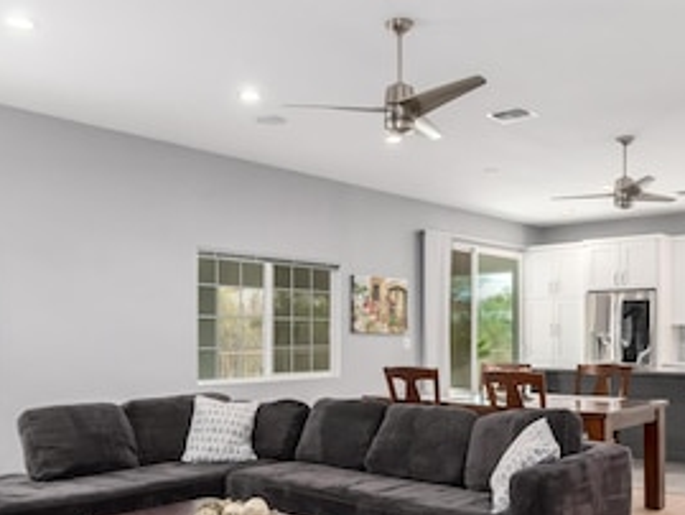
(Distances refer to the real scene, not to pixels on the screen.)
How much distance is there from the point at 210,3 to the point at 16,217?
2.48 meters

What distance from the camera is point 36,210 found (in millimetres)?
5598

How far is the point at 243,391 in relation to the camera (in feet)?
22.9

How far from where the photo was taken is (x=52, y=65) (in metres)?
4.72

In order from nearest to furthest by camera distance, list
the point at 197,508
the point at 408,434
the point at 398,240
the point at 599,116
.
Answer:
1. the point at 197,508
2. the point at 408,434
3. the point at 599,116
4. the point at 398,240

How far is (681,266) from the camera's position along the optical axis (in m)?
9.33

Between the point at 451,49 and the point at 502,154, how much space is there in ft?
8.25

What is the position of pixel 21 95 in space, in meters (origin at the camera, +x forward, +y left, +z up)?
(5.31, 2.11, 1.04)

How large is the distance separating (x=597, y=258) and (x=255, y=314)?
485 centimetres

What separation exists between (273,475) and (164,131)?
3059mm

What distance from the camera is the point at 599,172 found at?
24.3ft

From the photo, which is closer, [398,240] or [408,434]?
[408,434]

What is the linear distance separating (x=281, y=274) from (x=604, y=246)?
4.52 m

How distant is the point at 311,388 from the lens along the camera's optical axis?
7.60 meters

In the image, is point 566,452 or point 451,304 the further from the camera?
point 451,304

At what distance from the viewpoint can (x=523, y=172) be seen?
24.5 ft

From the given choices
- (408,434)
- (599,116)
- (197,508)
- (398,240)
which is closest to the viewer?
(197,508)

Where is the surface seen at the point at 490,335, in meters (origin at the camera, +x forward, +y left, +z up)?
(10.05, -1.94, -1.04)

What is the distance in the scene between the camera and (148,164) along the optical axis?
20.8 ft

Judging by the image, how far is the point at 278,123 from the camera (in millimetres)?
5918

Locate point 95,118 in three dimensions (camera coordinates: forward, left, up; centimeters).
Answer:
(584, 180, 99)

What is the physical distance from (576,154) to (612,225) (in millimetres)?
3982

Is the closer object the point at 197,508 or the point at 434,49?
the point at 197,508
